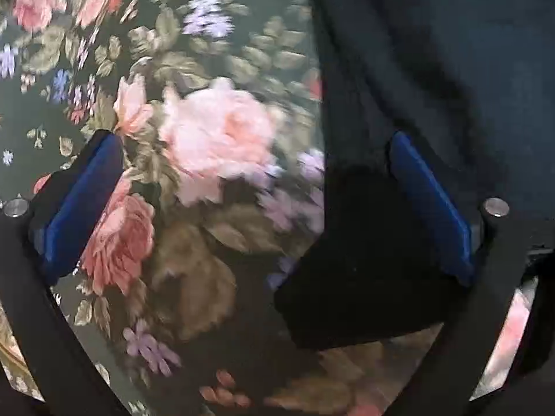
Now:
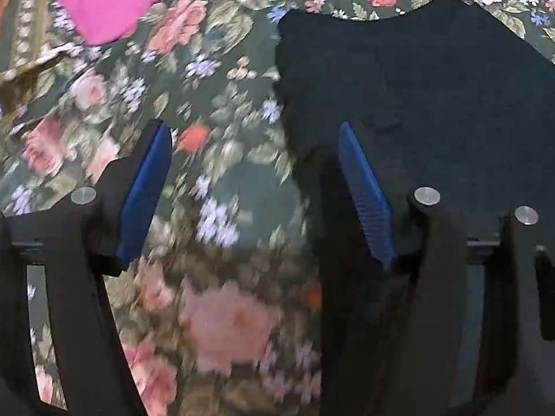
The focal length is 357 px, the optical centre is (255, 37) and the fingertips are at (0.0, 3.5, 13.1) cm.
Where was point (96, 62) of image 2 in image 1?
out of view
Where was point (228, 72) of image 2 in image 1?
out of view
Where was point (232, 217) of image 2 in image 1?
[224, 6]
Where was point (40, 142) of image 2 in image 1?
out of view
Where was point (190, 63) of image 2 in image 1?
out of view
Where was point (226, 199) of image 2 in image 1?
out of view
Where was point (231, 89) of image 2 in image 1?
out of view
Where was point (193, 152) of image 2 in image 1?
out of view
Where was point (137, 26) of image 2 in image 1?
out of view
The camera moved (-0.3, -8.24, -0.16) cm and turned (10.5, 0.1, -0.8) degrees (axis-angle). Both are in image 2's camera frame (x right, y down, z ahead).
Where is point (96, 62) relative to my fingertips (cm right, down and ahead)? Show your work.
Same point in image 1: out of view, so can't triangulate
Depth ≈ 30.6 cm
Right of the camera ≈ -14.6 cm
Down from the camera ≈ 2.3 cm
Offset = (right, down, depth) - fingertips = (-14.6, 2.3, 30.6) - (0.0, 3.5, 13.1) = (-14.6, -1.2, 17.5) cm
Would closing now pinch that exact spot? no
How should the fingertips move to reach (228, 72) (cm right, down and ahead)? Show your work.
Same point in image 1: out of view, so can't triangulate
Depth ≈ 24.3 cm
Right of the camera = (x - centre x) × depth / focal length = (228 - 255) × 24.3 / 357 = -1.8 cm
Down from the camera = (y - centre y) × depth / focal length = (72 - 37) × 24.3 / 357 = 2.4 cm
Offset = (right, down, depth) - fingertips = (-1.8, 2.4, 24.3) - (0.0, 3.5, 13.1) = (-1.8, -1.1, 11.2) cm
Would closing now pinch that exact spot? no
